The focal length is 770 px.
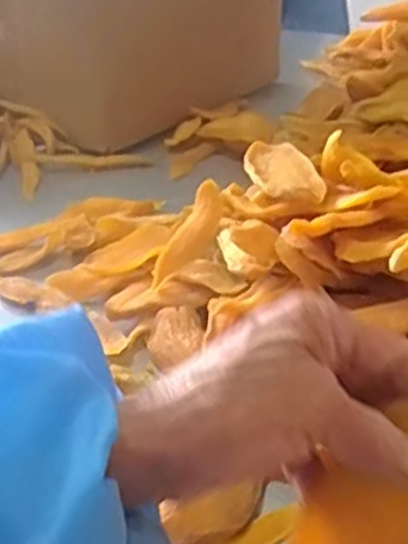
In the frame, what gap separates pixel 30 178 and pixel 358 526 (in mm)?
612

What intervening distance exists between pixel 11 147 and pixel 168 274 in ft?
1.25

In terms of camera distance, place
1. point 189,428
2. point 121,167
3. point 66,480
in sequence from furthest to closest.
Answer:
point 121,167, point 189,428, point 66,480

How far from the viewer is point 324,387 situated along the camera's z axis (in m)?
0.27

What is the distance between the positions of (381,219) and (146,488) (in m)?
0.30

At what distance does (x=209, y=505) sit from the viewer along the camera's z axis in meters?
0.37

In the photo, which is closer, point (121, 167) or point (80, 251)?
point (80, 251)

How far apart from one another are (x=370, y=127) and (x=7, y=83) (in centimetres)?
43.3

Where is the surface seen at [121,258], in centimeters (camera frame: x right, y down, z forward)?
(-6.6, -1.0, 61.3)

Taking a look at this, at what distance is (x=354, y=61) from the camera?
3.767 ft

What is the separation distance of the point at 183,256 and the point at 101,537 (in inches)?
13.84

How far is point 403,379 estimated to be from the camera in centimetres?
29.6

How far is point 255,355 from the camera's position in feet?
0.87

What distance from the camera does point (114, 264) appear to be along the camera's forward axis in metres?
0.61

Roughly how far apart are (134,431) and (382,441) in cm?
9.2

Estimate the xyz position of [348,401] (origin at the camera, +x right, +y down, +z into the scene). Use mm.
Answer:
(51, 46, 273)

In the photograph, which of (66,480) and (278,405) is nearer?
(66,480)

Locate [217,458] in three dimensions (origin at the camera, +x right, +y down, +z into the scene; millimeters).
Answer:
(4, 62, 250)

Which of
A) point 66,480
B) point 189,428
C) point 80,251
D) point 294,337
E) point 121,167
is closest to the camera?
point 66,480

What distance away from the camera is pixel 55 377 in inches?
9.25

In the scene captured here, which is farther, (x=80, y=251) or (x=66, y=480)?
(x=80, y=251)

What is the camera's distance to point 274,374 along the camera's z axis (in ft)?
0.86

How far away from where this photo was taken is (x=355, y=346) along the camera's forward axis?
29.1cm
